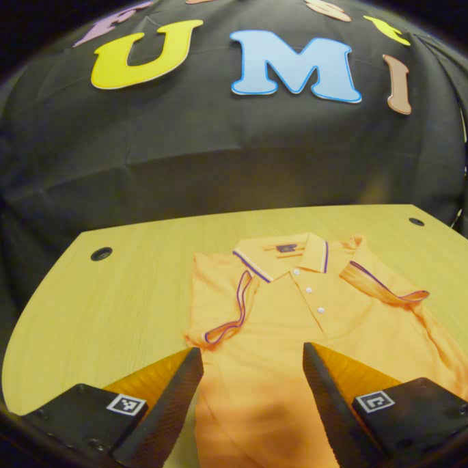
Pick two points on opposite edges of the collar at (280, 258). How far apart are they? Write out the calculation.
Physical size ≈ 15.7 cm
Endpoints: (243, 262), (328, 253)
Apparent size = sqrt((328 - 243)^2 + (262 - 253)^2) = 85 px
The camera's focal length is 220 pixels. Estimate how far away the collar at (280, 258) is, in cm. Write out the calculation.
Depth = focal length * physical size / apparent size = 220 * 15.7 / 85 = 40.6 cm
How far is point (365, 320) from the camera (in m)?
0.27
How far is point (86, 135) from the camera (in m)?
0.40
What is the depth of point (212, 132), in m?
0.48
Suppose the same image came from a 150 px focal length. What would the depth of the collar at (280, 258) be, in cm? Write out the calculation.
Depth = focal length * physical size / apparent size = 150 * 15.7 / 85 = 27.7 cm
